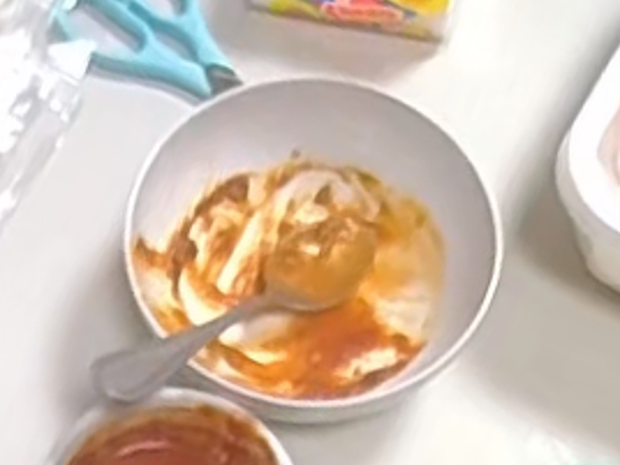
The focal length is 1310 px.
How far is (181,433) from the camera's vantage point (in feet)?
1.83

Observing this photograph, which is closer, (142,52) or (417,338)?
(417,338)

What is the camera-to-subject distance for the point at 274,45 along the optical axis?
0.71 m

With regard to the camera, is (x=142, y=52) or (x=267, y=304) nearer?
(x=267, y=304)

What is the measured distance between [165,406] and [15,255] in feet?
0.46

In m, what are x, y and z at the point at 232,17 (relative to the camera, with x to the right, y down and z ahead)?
(-0.042, -0.117, 0.715)

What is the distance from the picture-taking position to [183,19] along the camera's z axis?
2.282 feet

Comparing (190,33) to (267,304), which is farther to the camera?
(190,33)

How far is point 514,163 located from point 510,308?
7.9 cm

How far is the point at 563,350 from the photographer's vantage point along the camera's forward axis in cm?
63.4

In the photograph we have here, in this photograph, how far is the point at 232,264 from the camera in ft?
2.04

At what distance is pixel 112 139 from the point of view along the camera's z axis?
0.67m

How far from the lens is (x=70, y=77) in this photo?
670 millimetres

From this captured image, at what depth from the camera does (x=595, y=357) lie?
63.4 centimetres

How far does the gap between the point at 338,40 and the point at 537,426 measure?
0.763 feet

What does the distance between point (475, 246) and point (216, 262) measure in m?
0.12

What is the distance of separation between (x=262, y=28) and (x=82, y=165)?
12.9 centimetres

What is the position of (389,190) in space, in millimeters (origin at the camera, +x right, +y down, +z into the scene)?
(38, -20, 628)

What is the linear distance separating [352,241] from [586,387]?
0.13m

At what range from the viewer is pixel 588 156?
0.57 metres

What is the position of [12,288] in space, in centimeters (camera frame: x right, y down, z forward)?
(-14.2, 2.7, 62.5)
